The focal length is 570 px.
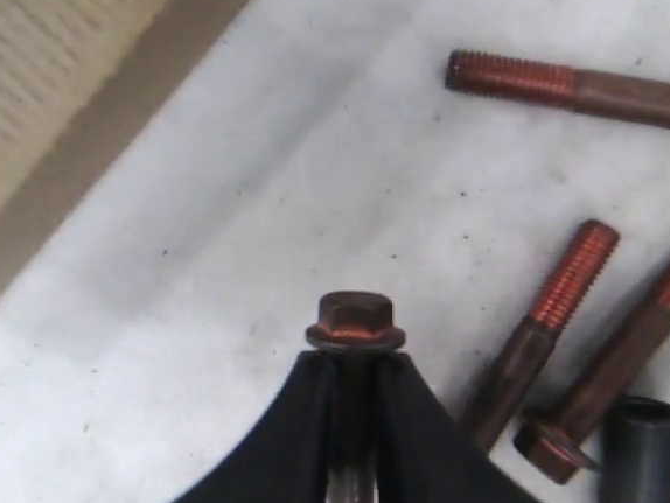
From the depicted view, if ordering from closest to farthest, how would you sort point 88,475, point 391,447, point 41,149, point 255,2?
1. point 391,447
2. point 41,149
3. point 255,2
4. point 88,475

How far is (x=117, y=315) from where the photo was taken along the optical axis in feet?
0.487

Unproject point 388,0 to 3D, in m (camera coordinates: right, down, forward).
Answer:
(0.012, -0.058, 0.130)

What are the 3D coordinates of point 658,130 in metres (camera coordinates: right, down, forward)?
(0.076, -0.029, 0.135)

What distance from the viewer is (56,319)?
149 mm

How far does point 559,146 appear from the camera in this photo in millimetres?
137

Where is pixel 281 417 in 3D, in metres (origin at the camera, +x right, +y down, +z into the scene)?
(-0.008, 0.025, 0.089)

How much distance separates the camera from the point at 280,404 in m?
0.093

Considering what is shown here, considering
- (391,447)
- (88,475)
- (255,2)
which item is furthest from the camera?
(88,475)

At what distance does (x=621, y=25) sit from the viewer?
0.427 ft

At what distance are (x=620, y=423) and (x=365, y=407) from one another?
2.60 inches

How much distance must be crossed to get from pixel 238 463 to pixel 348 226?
0.248ft

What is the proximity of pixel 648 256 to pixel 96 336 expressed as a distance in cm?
13.9

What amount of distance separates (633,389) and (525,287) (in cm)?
3.8

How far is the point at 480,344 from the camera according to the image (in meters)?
0.147

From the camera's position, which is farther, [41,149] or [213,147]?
[213,147]

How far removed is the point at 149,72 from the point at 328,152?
0.143 ft

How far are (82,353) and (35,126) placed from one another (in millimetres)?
69

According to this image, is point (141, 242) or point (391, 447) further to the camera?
point (141, 242)

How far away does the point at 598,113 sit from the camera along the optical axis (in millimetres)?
129

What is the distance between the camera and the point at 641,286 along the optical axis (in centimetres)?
14.3

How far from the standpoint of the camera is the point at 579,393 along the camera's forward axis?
13.6 cm
